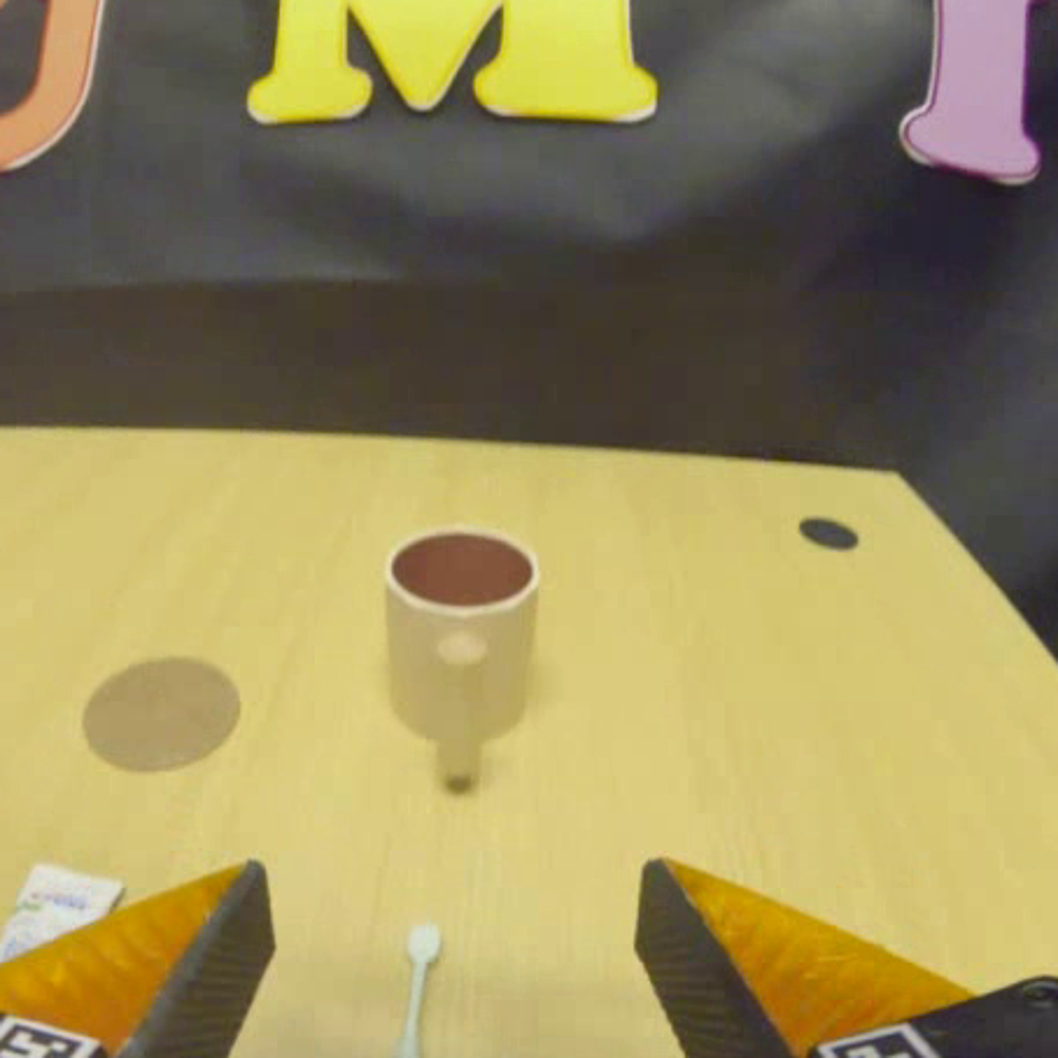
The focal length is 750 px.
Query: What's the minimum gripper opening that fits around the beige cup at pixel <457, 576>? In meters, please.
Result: 0.069 meters
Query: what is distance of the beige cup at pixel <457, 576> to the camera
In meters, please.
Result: 0.414 meters
